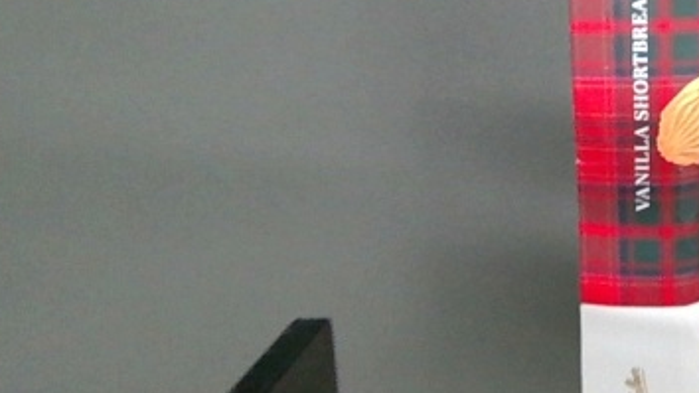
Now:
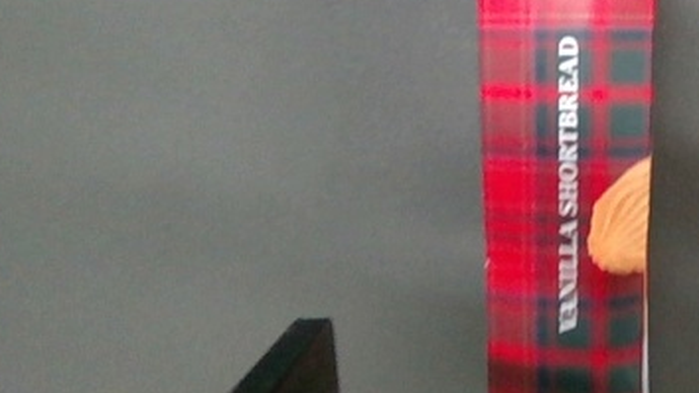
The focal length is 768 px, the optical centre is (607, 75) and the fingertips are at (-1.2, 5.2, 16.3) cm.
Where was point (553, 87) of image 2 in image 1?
[628, 21]
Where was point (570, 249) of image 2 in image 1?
[643, 148]
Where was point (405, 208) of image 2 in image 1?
[486, 137]
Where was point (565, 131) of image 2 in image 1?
[638, 55]
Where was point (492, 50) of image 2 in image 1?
out of view
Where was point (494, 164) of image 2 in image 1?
[582, 83]
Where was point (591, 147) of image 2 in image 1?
[658, 67]
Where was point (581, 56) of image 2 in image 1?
out of view
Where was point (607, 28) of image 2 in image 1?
out of view
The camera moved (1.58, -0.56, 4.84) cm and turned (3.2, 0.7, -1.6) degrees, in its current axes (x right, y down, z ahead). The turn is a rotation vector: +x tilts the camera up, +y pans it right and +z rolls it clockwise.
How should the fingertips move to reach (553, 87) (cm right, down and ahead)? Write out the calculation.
In image 1: (628, 21)
Lens distortion: small
With the camera's turn undone = (628, 21) rotated by (-3.2, -0.7, 1.6) degrees = (619, 64)
Disparity in x = 619 - 553 = 66 px
Pixels from centre = 619 - 607 = 12 px
Depth = (focal length × move right - pixels from centre × move ahead) / disparity = (768 × 1.58 - 12 × 4.84) / 66 = (1213.44 - 58.08) / 66 = 1155.36 / 66 = 17.5 cm
Right of the camera = (x - centre x) × depth / focal length = (553 - 607) × 17.5 / 768 = -1.2 cm
Down from the camera = (y - centre y) × depth / focal length = (87 - 75) × 17.5 / 768 = 0.3 cm
From the fingertips = (right, down, depth) - fingertips = (-1.2, 0.3, 17.5) - (-1.2, 5.2, 16.3) = (0.0, -4.9, 1.2) cm
Between the fingers? no
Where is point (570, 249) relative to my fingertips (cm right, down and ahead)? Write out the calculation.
In image 1: (643, 148)
Lens distortion: small
With the camera's turn undone = (643, 148) rotated by (-3.2, -0.7, 1.6) degrees = (631, 192)
Disparity in x = 631 - 570 = 61 px
Pixels from centre = 631 - 607 = 24 px
Depth = (focal length × move right - pixels from centre × move ahead) / disparity = (768 × 1.58 - 24 × 4.84) / 61 = (1213.44 - 116.16) / 61 = 1097.28 / 61 = 18.0 cm
Right of the camera = (x - centre x) × depth / focal length = (570 - 607) × 18.0 / 768 = -0.9 cm
Down from the camera = (y - centre y) × depth / focal length = (249 - 75) × 18.0 / 768 = 4.1 cm
From the fingertips = (right, down, depth) - fingertips = (-0.9, 4.1, 18.0) - (-1.2, 5.2, 16.3) = (0.3, -1.1, 1.7) cm
Between the fingers? no
